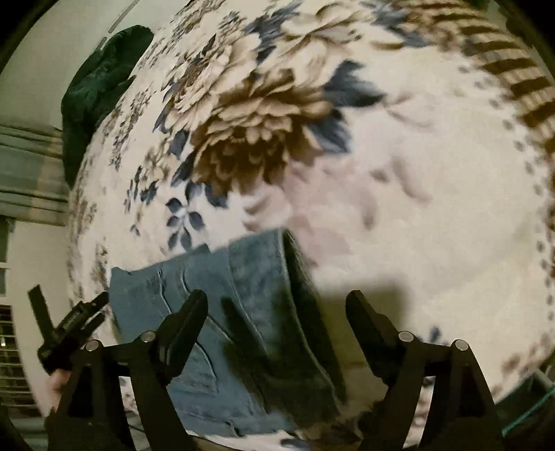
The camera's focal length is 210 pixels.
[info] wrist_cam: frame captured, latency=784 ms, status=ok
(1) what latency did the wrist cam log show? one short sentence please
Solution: the logged latency was 784 ms.
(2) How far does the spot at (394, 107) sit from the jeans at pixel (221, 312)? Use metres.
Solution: ~0.230 m
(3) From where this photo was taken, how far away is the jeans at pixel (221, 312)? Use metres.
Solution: 0.175 m.
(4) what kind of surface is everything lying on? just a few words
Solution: a floral-patterned fabric cover
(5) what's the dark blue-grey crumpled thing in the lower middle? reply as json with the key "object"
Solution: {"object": "piece of clothing"}
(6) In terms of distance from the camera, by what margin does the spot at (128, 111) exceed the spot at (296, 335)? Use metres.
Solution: by 0.278 m
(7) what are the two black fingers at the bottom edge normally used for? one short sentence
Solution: they're normally used for gripping and picking things up.
